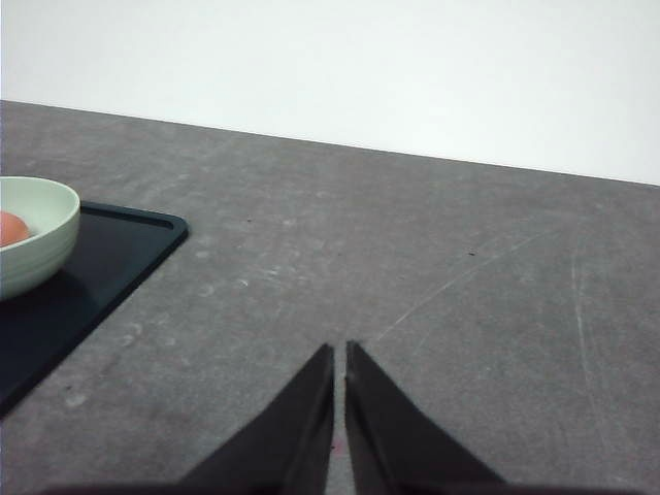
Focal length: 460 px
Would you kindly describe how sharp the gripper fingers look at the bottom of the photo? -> Blurry and out of focus
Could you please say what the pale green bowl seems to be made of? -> It seems to be made of a smooth, hard material such as plastic or ceramic.
The tray at (112,259) is how far from the camera (centimeters)? -> 39.0 cm
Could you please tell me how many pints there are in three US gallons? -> 24 US pints
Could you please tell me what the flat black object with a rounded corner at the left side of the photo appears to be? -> It appears to be a black tray.
distance camera the surface at (55,310)
Measure in centimeters. -> 32.6 cm
